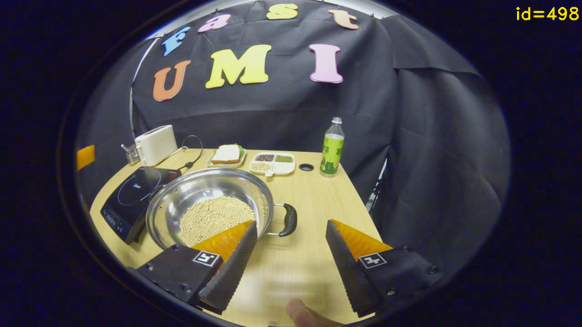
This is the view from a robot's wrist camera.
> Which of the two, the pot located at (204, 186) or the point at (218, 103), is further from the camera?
the point at (218, 103)
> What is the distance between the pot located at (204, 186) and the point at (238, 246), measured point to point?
about 11.4 inches
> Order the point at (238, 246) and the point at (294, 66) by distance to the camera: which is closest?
the point at (238, 246)
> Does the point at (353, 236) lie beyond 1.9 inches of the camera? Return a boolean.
true
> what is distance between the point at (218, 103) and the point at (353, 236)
about 32.9 inches
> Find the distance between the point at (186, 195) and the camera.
about 11.2 inches
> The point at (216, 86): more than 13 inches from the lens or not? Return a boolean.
true
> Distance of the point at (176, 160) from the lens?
about 20.0 inches
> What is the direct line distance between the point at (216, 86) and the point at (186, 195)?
about 26.3 inches
